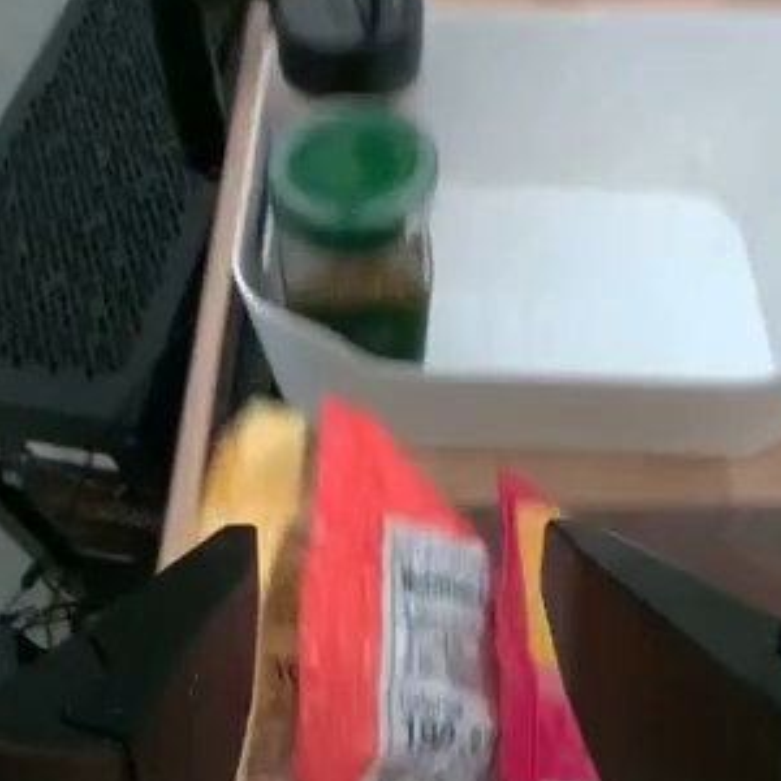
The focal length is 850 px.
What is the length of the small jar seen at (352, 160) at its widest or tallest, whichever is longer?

I make the small jar seen at (352, 160) about 0.061m.

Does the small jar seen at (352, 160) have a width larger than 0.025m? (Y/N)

Y

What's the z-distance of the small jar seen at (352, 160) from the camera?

About 0.215m from the camera.

